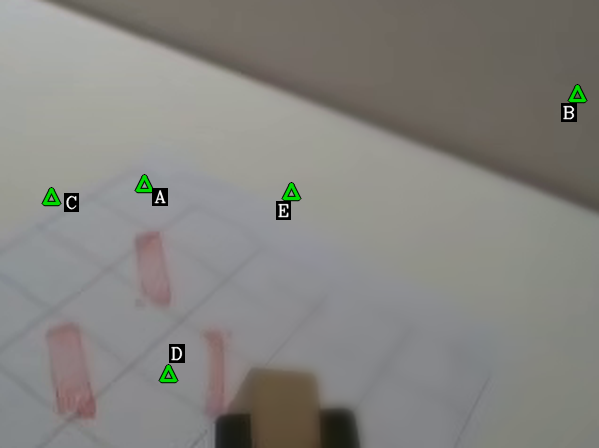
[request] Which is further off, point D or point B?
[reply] point B
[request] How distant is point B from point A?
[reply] approx. 24.5 cm
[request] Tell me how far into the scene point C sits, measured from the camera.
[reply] approx. 33.1 cm
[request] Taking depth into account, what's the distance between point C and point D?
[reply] approx. 10.9 cm
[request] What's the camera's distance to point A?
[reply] approx. 35.5 cm
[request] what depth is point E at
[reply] approx. 38.2 cm
